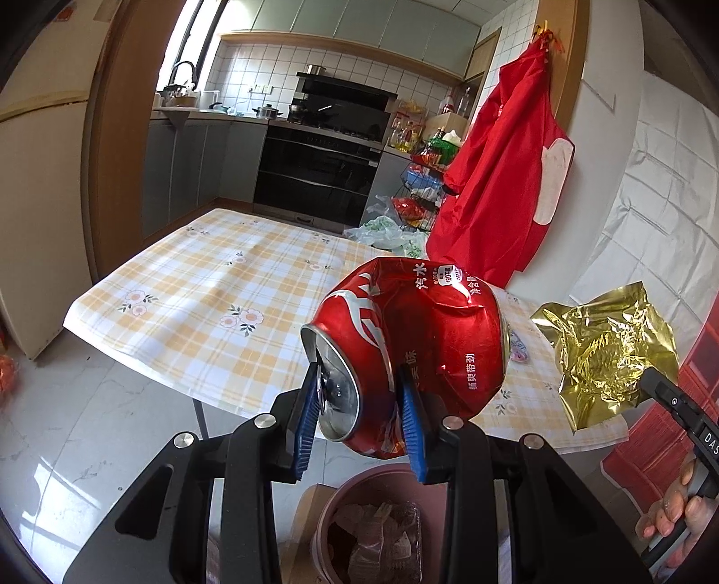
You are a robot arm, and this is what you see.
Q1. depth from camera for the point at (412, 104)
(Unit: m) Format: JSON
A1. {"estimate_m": 2.03}

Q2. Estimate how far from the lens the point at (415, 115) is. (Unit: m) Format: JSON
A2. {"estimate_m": 2.07}

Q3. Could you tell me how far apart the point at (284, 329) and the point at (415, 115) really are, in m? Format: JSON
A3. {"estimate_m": 2.47}

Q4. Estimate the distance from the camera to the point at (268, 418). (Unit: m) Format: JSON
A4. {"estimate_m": 0.08}

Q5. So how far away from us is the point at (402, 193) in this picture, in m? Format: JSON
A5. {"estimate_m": 1.81}

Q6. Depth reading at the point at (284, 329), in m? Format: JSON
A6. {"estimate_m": 0.41}

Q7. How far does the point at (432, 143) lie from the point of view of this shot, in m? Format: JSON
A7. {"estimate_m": 1.38}

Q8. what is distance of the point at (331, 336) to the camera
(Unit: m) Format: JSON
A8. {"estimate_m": 0.10}

